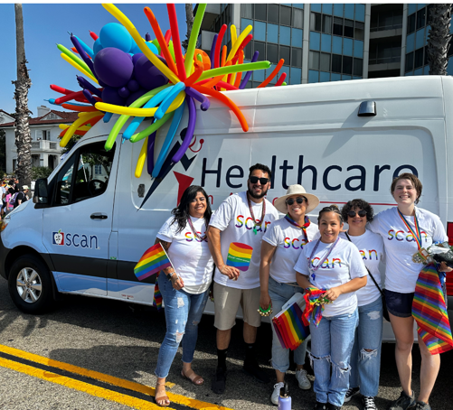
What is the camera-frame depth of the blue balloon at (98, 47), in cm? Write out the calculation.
Edges: (98, 37), (94, 55)
Physical span parallel to the image plane ≈ 19.0 cm
Span in the image = √((98 − 94)² + (55 − 37)²) = 18 px
Focal length ≈ 380 px
Distance from the camera = focal length × physical span / span in the image = 380 × 19.0 / 18 = 401.1 cm
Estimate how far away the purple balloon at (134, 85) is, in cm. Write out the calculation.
Edges: (129, 80), (137, 90)
Physical span parallel to the image plane ≈ 12.8 cm
Span in the image = √((137 − 129)² + (90 − 80)²) = 13 px
Distance from the camera = focal length × physical span / span in the image = 380 × 12.8 / 13 = 374.2 cm
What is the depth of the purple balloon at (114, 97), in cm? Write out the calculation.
Edges: (101, 94), (125, 100)
Physical span parallel to the image plane ≈ 24.8 cm
Span in the image = √((125 − 101)² + (100 − 94)²) = 25 px
Distance from the camera = focal length × physical span / span in the image = 380 × 24.8 / 25 = 377.0 cm
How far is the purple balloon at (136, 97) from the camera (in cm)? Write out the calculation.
Edges: (125, 105), (145, 89)
Physical span parallel to the image plane ≈ 25.0 cm
Span in the image = √((145 − 125)² + (105 − 89)²) = 26 px
Distance from the camera = focal length × physical span / span in the image = 380 × 25.0 / 26 = 365.4 cm
